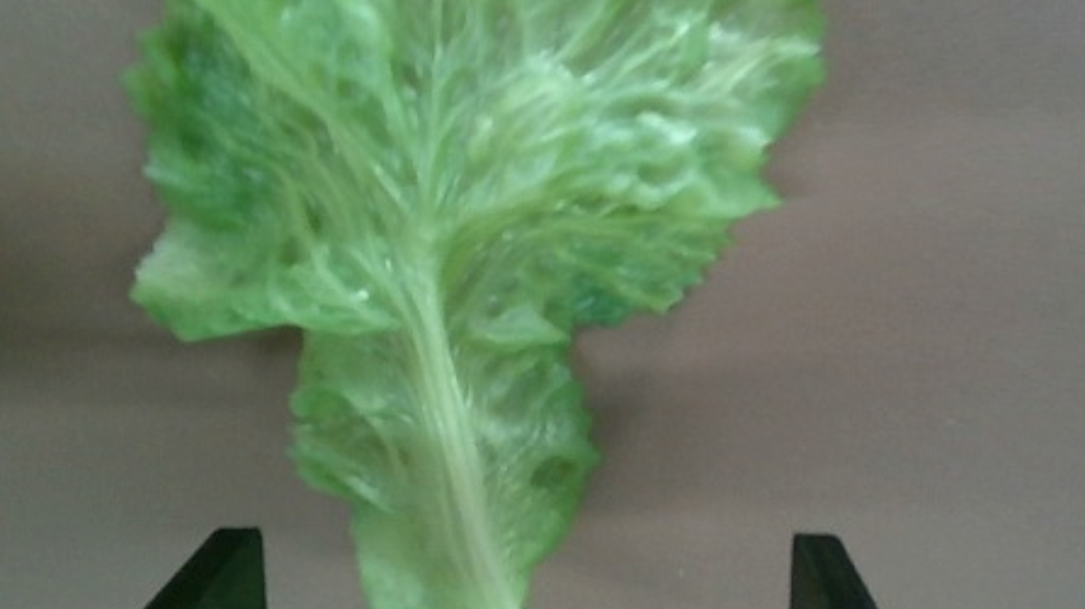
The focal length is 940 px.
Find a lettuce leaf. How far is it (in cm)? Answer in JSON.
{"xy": [452, 212], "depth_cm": 15.8}
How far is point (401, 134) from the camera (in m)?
0.153
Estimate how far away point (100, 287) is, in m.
0.184
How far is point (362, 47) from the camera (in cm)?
14.9
